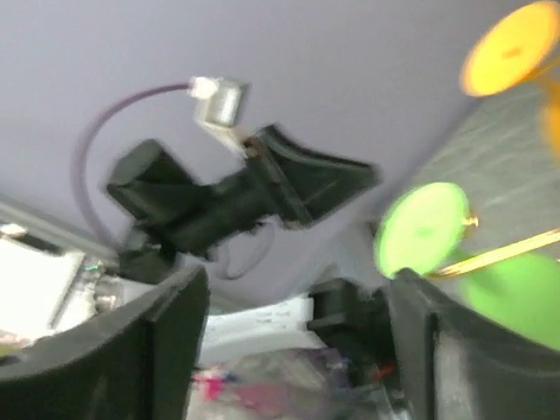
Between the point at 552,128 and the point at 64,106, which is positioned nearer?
the point at 552,128

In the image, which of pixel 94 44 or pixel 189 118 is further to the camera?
pixel 189 118

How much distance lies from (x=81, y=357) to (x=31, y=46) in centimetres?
71.7

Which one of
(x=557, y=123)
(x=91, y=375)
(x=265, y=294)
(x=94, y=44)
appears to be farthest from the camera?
(x=265, y=294)

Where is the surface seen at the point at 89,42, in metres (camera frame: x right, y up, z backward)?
(-0.267, 0.236, -0.680)

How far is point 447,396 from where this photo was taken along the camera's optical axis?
9.0 centimetres

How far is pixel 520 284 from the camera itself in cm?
31.8

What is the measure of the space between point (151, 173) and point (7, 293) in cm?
343.7

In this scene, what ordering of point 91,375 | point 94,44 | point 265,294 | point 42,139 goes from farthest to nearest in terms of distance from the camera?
1. point 265,294
2. point 42,139
3. point 94,44
4. point 91,375

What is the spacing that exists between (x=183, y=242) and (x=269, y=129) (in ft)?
0.48

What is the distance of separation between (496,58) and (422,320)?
11.55 inches

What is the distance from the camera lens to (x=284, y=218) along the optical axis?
450 mm

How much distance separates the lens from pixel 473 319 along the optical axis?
0.300 ft

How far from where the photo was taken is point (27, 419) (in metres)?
0.06

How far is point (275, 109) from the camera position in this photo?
76.1cm

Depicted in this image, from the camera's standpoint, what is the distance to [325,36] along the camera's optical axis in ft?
2.32

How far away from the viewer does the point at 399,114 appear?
2.587ft

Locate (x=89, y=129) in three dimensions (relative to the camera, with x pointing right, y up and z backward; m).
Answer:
(-0.293, 0.124, -0.747)

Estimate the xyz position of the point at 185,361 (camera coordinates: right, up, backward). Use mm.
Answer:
(-26, -41, -129)

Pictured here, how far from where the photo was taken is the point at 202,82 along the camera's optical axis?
43.2 cm

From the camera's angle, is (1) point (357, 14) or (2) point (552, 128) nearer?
(2) point (552, 128)

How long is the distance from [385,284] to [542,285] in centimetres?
41.5

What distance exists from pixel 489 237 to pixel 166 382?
58.3 centimetres
